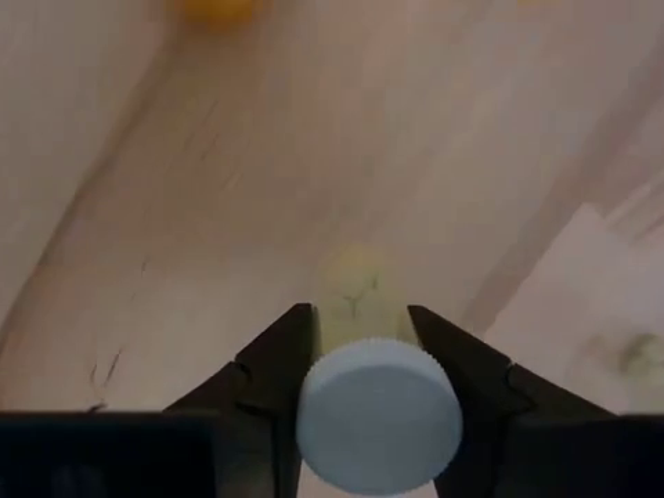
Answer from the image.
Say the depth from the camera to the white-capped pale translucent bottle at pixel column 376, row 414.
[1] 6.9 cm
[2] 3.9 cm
1
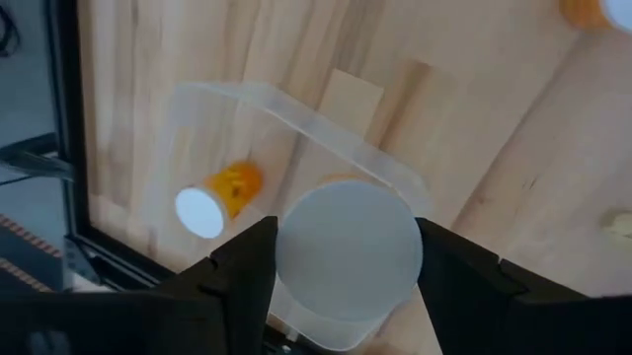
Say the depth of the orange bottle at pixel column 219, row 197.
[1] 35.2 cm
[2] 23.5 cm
2
